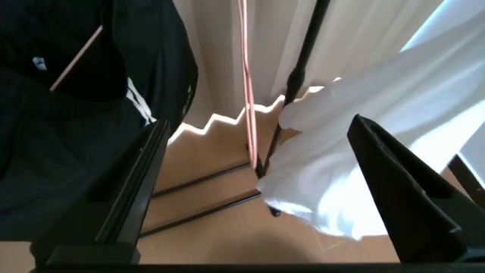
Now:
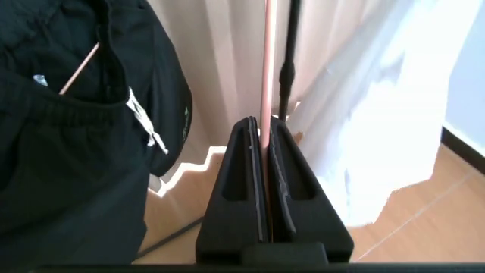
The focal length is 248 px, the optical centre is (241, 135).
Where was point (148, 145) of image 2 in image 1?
[145, 125]
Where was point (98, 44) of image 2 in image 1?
[101, 27]
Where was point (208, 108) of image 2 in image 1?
[217, 78]
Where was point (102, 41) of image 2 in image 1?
[105, 26]
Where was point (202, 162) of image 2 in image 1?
[202, 127]
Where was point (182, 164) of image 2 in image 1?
[183, 124]
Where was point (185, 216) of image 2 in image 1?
[177, 175]
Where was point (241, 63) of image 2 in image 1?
[258, 39]
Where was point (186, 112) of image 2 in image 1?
[189, 90]
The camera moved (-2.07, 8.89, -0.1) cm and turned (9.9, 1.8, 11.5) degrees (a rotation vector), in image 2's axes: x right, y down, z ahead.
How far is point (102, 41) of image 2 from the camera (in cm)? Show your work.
Same point in image 1: (105, 26)
Lens distortion: small
With the camera's turn undone = (105, 26) rotated by (-9.9, -1.8, -11.5) degrees = (87, 101)
Disparity in y = 101 − 41 = 60 px
Pixels from centre = 101 − 135 = -34 px
Depth = (focal length × move down − pixels from centre × move ahead) / disparity = (248 × 8.89 − (-34) × (-0.1)) / 60 = (2204.72 − 3.4) / 60 = 2201.32 / 60 = 36.7 cm
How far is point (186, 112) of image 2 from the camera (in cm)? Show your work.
Same point in image 1: (189, 90)
Lens distortion: small
With the camera's turn undone = (189, 90) rotated by (-9.9, -1.8, -11.5) degrees = (178, 145)
Disparity in y = 145 − 112 = 33 px
Pixels from centre = 145 − 135 = 10 px
Depth = (focal length × move down − pixels from centre × move ahead) / disparity = (248 × 8.89 − 10 × (-0.1)) / 33 = (2204.72 − (-1)) / 33 = 2205.72 / 33 = 66.8 cm
